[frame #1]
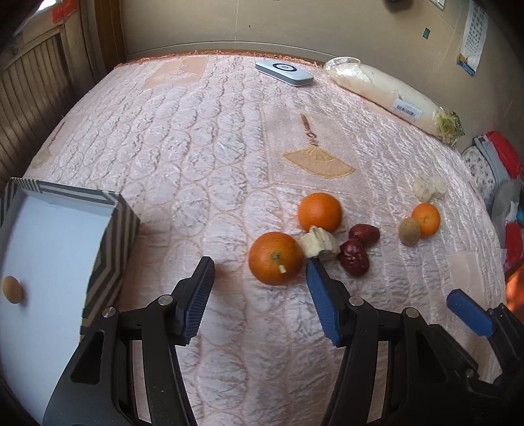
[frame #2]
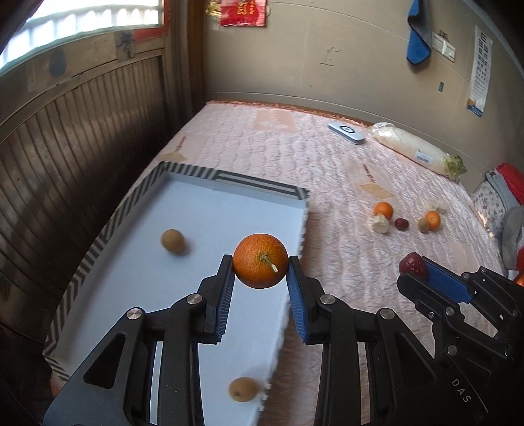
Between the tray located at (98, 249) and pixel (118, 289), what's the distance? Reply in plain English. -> About 54 mm apart.
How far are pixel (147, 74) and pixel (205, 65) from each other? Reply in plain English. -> Close to 313 mm.
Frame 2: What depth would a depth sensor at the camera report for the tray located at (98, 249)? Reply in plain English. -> I'd estimate 183 mm.
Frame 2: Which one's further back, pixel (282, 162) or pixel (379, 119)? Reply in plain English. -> Pixel (379, 119) is the farther one.
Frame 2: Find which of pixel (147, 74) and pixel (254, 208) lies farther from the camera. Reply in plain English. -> Looks like pixel (147, 74).
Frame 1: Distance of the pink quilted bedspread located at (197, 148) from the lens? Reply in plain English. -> Around 179 mm.
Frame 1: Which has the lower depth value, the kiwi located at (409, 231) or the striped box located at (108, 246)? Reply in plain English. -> The striped box, I think.
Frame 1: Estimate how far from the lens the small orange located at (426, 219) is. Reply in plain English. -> Roughly 142 mm from the viewpoint.
